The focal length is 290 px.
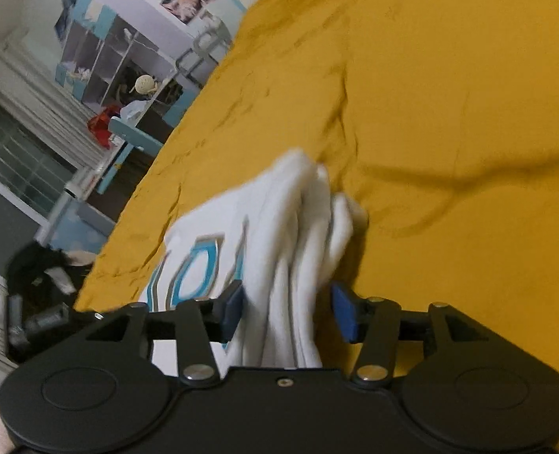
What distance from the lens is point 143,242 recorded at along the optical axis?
1.661 feet

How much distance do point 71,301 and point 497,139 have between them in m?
1.976

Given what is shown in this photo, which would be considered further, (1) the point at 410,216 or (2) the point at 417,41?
(2) the point at 417,41

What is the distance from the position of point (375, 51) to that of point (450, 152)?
0.225m

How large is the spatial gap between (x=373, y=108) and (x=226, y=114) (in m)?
0.479

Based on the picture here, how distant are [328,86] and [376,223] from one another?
0.783ft

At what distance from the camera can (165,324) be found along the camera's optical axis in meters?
0.084

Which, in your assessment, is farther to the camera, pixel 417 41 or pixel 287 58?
pixel 287 58

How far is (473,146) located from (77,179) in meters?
2.523

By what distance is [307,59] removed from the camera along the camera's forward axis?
468 mm

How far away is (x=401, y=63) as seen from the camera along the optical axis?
0.244 meters

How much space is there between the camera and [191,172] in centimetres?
52.8

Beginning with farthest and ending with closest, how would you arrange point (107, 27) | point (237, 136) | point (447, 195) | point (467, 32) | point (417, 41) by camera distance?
point (107, 27) → point (237, 136) → point (417, 41) → point (467, 32) → point (447, 195)

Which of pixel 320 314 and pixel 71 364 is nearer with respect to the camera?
pixel 71 364

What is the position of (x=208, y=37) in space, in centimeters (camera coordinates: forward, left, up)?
(133.8, 39.8, 103.6)

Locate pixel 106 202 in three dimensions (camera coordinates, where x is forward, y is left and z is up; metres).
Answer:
(1.879, 1.260, 0.174)

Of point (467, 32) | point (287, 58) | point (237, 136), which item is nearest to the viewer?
point (467, 32)

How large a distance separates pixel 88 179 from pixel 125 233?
1786mm

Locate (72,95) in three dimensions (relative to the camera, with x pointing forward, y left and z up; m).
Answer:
(1.858, 1.768, 1.110)

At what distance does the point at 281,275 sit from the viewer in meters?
0.130

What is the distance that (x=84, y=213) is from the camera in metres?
1.820

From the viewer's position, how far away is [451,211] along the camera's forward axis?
0.134 metres

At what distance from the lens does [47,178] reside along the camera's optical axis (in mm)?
1941
